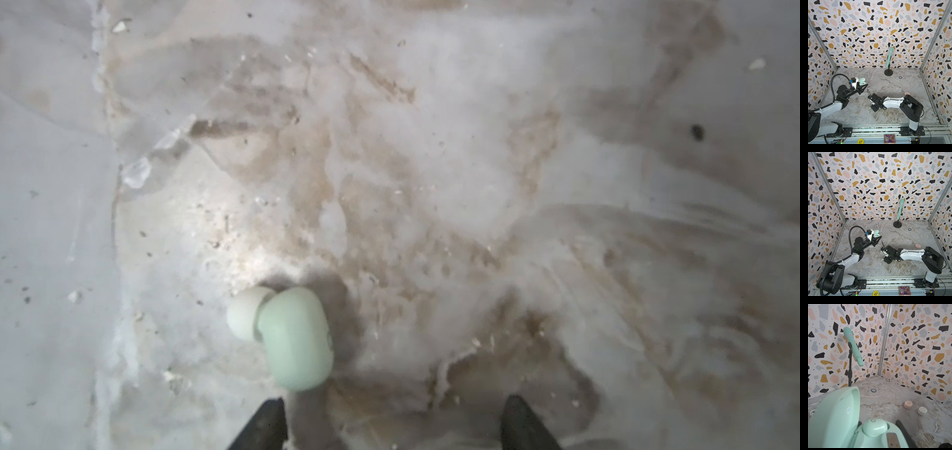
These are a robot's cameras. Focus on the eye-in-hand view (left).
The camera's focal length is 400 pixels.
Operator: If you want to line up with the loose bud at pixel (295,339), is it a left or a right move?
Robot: left
